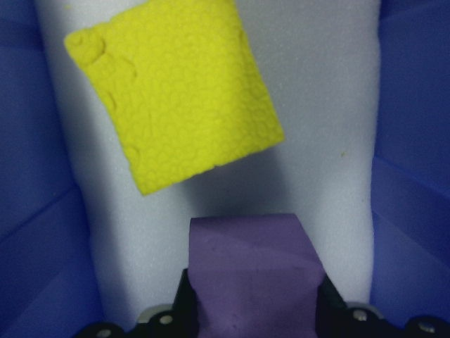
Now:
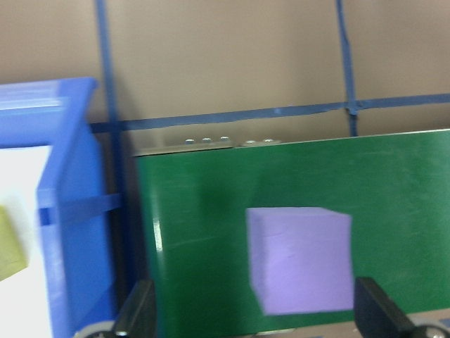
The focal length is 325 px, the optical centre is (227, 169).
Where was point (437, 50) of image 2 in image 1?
out of view
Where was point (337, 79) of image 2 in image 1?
out of view
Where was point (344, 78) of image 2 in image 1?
out of view
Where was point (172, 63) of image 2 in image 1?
out of view
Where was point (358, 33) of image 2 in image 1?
out of view
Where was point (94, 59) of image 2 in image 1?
out of view
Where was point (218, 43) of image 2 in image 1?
out of view
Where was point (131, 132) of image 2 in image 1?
out of view
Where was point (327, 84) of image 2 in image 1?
out of view
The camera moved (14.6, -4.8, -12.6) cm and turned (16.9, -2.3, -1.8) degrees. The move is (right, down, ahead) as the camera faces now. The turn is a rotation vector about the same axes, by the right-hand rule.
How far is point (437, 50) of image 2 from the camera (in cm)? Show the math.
In image 1: out of view, so can't triangulate
Estimated depth ≈ 33.9 cm
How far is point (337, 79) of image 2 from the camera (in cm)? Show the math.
In image 1: out of view, so can't triangulate
Estimated depth ≈ 34.0 cm
